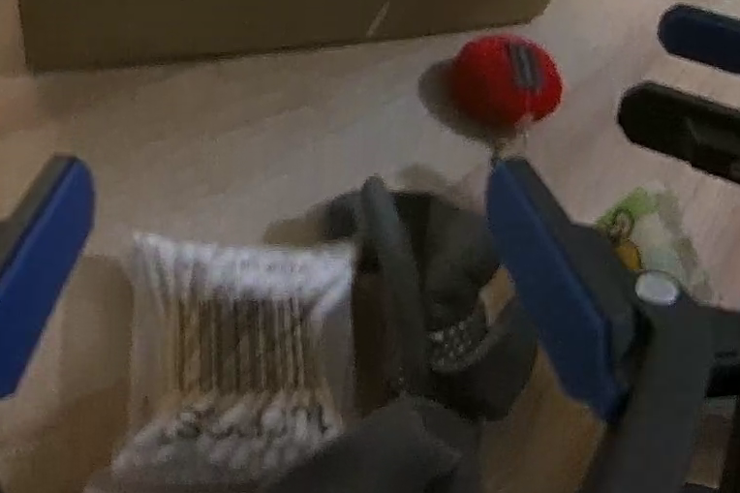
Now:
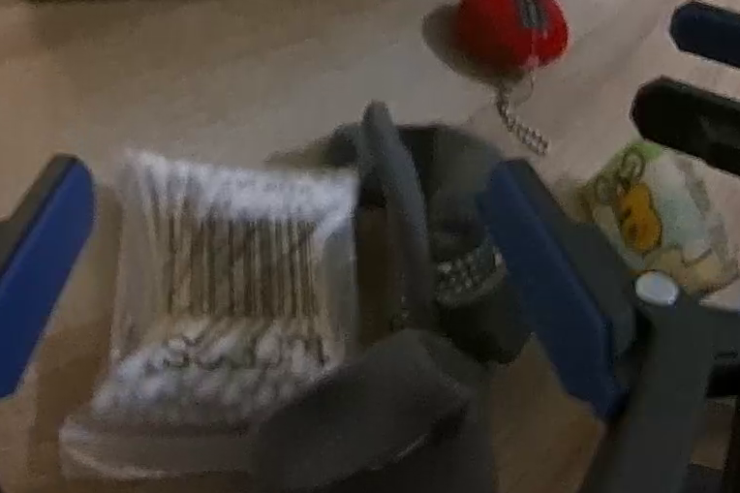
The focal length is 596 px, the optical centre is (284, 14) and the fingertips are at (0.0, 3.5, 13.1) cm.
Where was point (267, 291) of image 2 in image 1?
[271, 365]
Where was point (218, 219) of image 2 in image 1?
[223, 300]
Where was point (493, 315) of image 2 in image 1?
[485, 377]
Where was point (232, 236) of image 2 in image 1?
[237, 315]
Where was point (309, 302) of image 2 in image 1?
[310, 375]
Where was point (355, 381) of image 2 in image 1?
[354, 445]
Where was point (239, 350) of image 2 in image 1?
[246, 420]
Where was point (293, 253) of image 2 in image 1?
[295, 329]
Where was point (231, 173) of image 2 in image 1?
[235, 253]
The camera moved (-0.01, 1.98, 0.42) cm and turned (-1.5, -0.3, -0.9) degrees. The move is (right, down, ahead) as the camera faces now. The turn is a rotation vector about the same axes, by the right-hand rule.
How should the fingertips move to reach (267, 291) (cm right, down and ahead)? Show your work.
Same point in image 1: (271, 365)
Lens distortion: too large to triangulate
Depth by eye ~ 12.9 cm
Right of the camera ~ -0.4 cm
Down from the camera ~ 6.5 cm
From the fingertips = (right, down, depth) - fingertips = (-0.4, 6.5, 12.9) - (0.0, 3.5, 13.1) = (-0.4, 3.0, -0.2) cm
Between the fingers? no
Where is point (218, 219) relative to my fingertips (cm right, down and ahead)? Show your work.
Same point in image 1: (223, 300)
Lens distortion: too large to triangulate
Depth by eye ~ 14.0 cm
Right of the camera ~ -1.6 cm
Down from the camera ~ 5.1 cm
From the fingertips = (right, down, depth) - fingertips = (-1.6, 5.1, 14.0) - (0.0, 3.5, 13.1) = (-1.6, 1.6, 0.9) cm
Between the fingers? maybe
